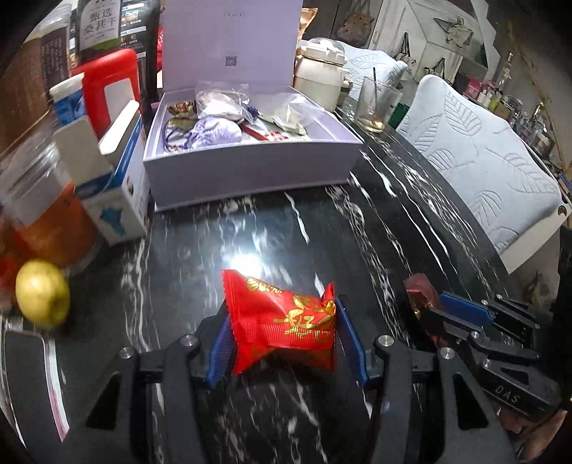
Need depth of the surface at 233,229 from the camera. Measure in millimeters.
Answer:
188 millimetres.
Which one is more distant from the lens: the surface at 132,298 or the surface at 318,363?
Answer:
The surface at 132,298.
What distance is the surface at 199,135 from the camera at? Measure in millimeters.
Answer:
219 millimetres.
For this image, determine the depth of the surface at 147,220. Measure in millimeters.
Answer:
174 millimetres.
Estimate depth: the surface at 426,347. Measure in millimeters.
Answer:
146 millimetres.
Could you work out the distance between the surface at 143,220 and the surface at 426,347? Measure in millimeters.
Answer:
272 millimetres.
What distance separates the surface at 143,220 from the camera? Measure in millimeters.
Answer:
164 millimetres.
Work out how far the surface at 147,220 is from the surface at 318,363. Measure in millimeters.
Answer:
183 millimetres.
